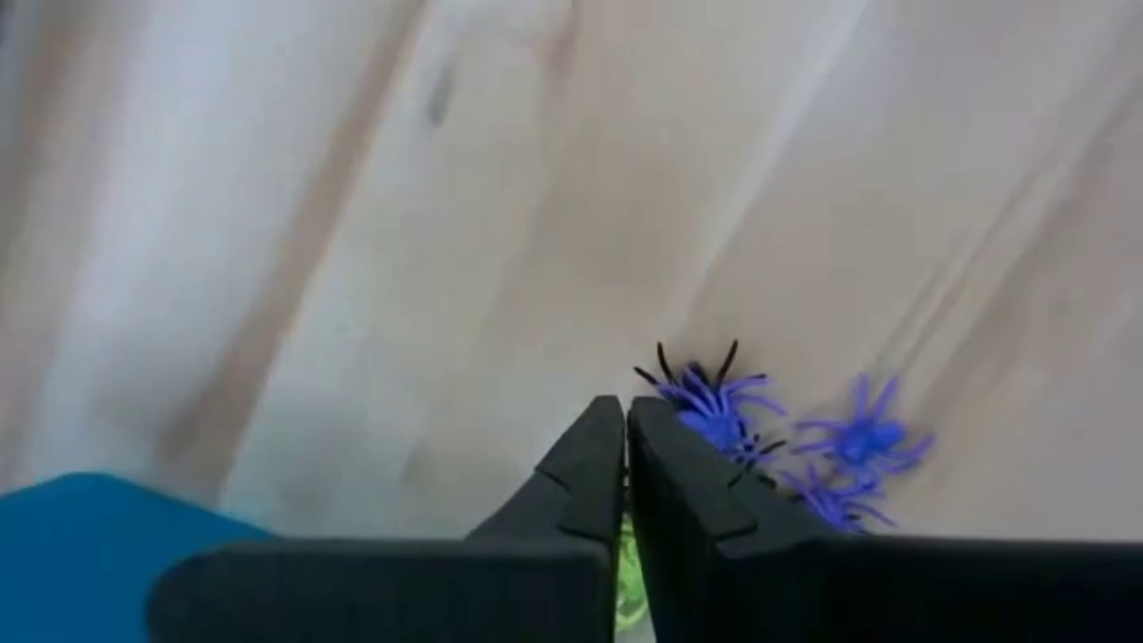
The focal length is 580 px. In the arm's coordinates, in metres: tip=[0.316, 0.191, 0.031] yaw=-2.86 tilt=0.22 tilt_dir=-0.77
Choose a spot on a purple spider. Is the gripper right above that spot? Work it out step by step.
Purple spider: pixel (834, 506)
Where the gripper would land: (631, 377)
Offset right in the picture ≈ 0.053 m
Offset up in the picture ≈ -0.033 m
Picture right, in the arm's axes = (cos(yaw), sin(yaw)) = (cos(-2.86), sin(-2.86)) = (-0.961, -0.278)
Picture up, in the arm's axes = (-sin(yaw), cos(yaw)) = (0.278, -0.961)
Move = offset right · picture right + offset up · picture up = 0.053 · (-0.961, -0.278) + (-0.033) · (0.278, -0.961) = (-0.060, 0.017) m
Target = tip + move = (0.316, 0.191) + (-0.060, 0.017) = (0.256, 0.208) m
Length of the move = √((-0.060)² + 0.017²) = 0.062 m
Lined up (within 0.02 m)? 0.062 ≥ 0.02, so no
